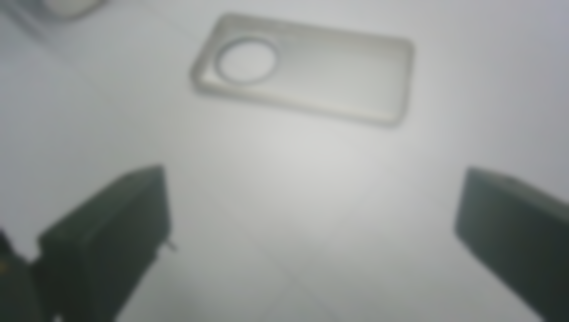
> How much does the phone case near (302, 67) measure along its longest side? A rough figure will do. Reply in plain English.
close to 17 centimetres
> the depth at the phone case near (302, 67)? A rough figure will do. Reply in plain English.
Estimated at 24 centimetres.
